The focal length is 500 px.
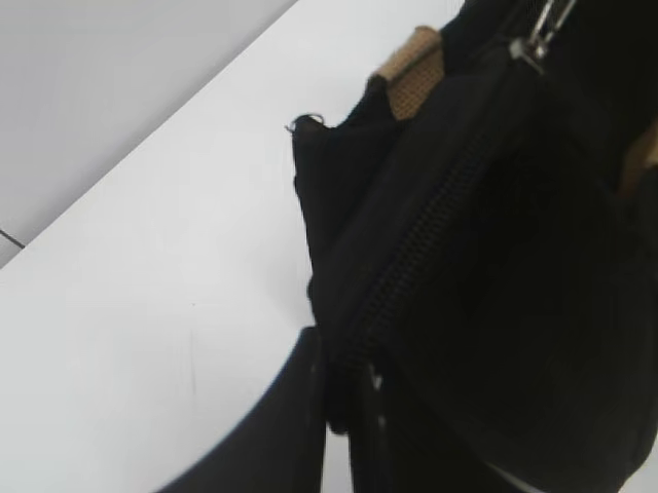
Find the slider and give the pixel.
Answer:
(543, 26)

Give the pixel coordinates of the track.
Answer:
[432,227]

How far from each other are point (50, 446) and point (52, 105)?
267 mm

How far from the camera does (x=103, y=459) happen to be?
27.8 centimetres

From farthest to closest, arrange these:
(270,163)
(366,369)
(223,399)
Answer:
(270,163) → (223,399) → (366,369)

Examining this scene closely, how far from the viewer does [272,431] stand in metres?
0.08

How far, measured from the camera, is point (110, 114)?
1.482 ft

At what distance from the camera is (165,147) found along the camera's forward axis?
42.7cm

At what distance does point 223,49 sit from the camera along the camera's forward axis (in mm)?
501

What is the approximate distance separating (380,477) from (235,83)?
1.435 ft

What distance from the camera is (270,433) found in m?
0.07

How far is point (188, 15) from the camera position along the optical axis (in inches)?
18.44

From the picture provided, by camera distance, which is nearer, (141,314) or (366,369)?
(366,369)

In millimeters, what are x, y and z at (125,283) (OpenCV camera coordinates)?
(-142, 36, 348)

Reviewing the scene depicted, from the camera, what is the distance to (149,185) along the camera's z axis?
0.40m

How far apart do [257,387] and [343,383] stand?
196 mm

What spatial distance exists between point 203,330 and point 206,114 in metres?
0.21

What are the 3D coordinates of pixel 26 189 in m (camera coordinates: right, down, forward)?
(-0.256, -0.036, 0.426)

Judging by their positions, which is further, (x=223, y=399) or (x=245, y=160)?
(x=245, y=160)
